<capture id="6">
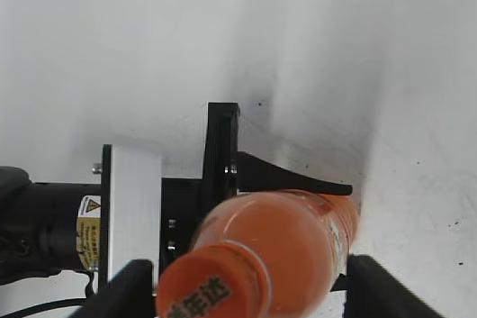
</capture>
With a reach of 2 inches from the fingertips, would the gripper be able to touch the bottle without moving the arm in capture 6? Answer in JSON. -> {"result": true}
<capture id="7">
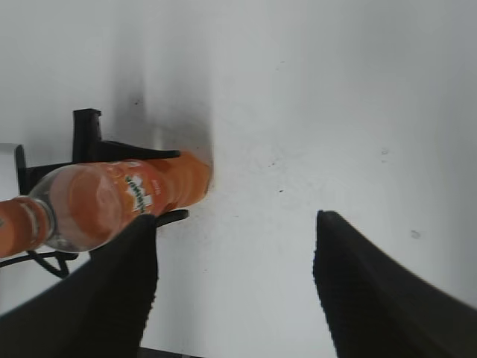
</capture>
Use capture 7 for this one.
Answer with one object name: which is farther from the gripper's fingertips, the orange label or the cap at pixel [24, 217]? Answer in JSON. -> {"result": "orange label"}
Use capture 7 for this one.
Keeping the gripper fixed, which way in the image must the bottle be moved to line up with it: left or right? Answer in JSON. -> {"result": "right"}
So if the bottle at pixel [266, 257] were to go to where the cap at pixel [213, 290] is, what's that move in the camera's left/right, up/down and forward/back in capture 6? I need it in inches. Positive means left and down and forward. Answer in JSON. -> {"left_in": 0.6, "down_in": 0.2, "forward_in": -1.1}
